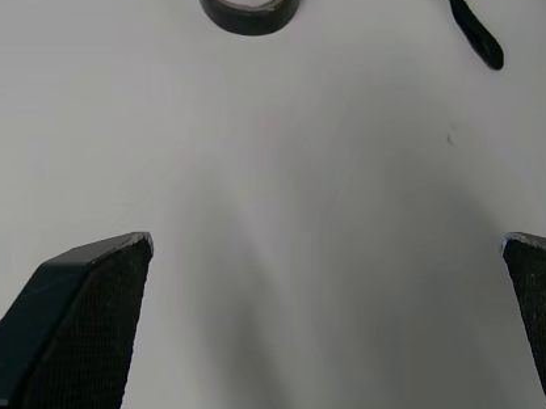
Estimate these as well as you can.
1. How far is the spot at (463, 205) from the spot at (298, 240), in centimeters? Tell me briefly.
The real-world distance between the spot at (463, 205) and the spot at (298, 240) is approximately 5.6 centimeters.
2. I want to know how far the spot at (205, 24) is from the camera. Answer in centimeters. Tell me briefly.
The spot at (205, 24) is at a depth of 20.0 centimeters.
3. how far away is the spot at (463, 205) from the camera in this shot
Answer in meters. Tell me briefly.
Relative to the camera, the spot at (463, 205) sits at a depth of 0.170 meters.
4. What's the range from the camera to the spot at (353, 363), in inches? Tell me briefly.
The camera is separated from the spot at (353, 363) by 6.1 inches.
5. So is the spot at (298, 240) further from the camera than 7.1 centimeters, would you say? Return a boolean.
true
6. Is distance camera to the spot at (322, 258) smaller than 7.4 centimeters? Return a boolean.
false
